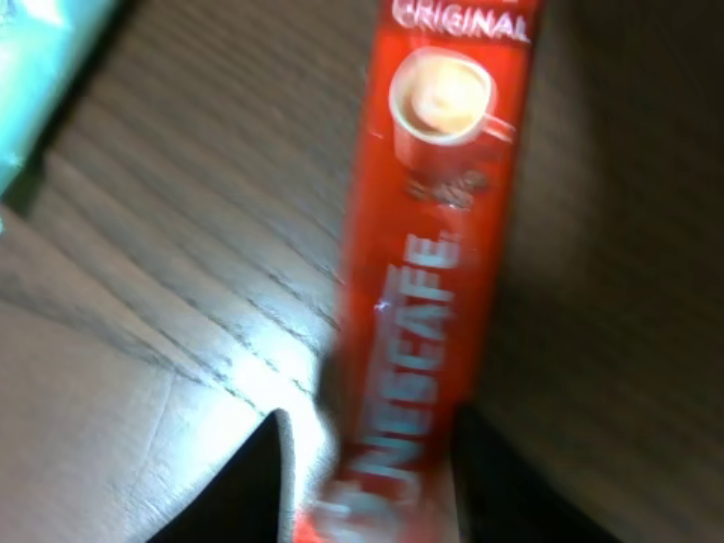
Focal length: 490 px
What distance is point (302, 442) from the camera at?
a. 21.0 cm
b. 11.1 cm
b.
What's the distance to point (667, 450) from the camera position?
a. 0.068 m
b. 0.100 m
b.
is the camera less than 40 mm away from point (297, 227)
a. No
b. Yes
a.
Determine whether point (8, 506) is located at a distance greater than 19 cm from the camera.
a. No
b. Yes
a.
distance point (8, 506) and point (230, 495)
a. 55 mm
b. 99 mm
b.
